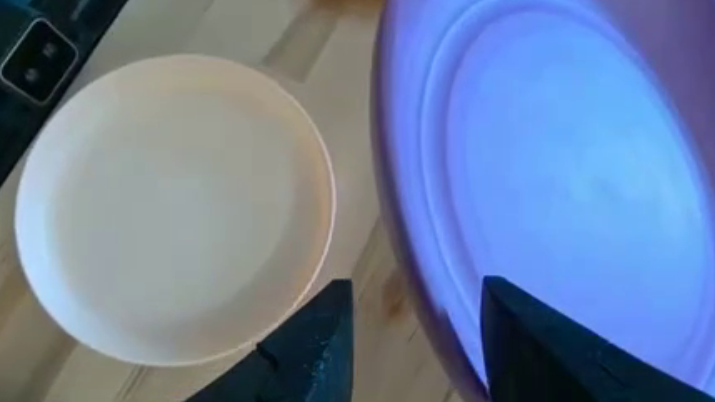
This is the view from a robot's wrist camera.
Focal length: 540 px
From the camera's viewpoint, the closer of the purple plate @ (594, 175) and the tan plate @ (179, 192) is the purple plate.
The real-world width of the tan plate @ (179, 192) is close to 18.7 cm.
